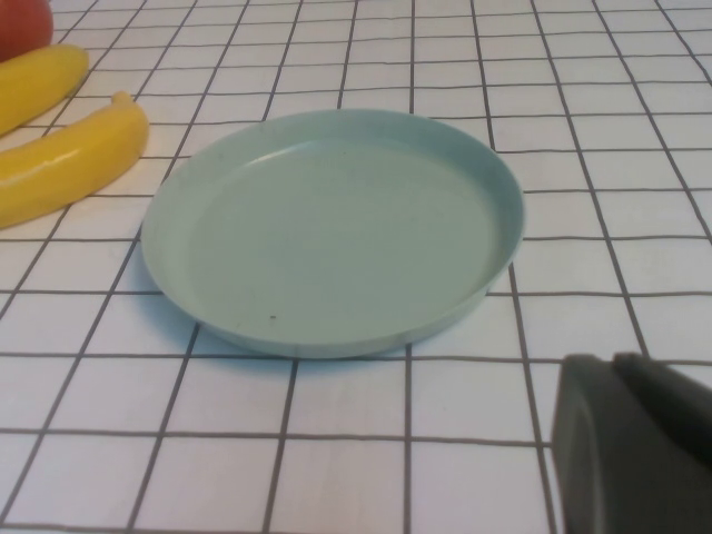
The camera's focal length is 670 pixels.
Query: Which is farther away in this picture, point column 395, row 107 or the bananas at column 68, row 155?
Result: Point column 395, row 107, by depth.
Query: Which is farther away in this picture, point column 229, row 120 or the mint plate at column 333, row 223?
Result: Point column 229, row 120, by depth.
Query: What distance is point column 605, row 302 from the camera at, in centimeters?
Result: Maybe 32.3 centimeters.
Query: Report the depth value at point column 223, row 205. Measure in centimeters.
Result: Somewhere near 39.4 centimeters.
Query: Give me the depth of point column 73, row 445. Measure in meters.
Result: Depth: 0.284 meters.
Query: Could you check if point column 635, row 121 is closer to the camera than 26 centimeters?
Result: No
